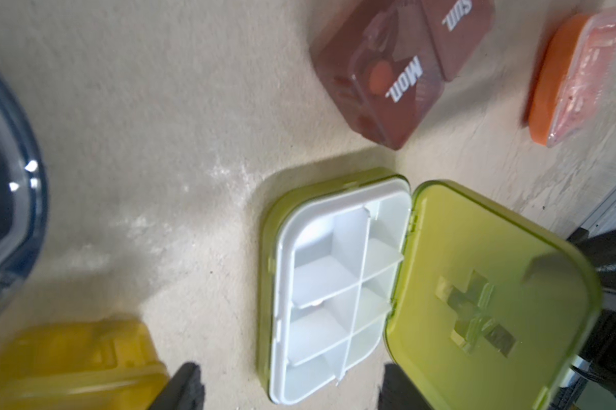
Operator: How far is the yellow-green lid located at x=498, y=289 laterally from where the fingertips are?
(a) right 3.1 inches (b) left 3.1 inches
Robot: (a)
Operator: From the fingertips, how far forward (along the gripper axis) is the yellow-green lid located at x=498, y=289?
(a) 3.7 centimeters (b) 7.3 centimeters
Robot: (a)
